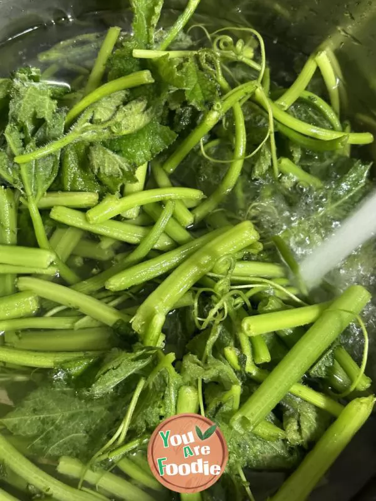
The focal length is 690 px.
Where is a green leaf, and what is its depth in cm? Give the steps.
Pixel: (48, 163)
Edges: (36, 199), (57, 111)
Span in pixels = √((57 - 36)² + (199 - 111)²) = 90 px
Physical span ≈ 4.9 cm
Distance from the camera = focal length · physical span / span in pixels = 690 · 4.9 / 90 = 37.6 cm
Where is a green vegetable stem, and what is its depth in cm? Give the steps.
Pixel: (304, 354)
Edges: (234, 422), (363, 288)
Span in pixels = √((363 - 234)² + (422 - 288)²) = 186 px
Physical span ≈ 9.5 cm
Distance from the camera = focal length · physical span / span in pixels = 690 · 9.5 / 186 = 35.2 cm
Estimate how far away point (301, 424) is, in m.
0.362
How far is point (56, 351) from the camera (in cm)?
38.0
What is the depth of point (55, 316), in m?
0.391
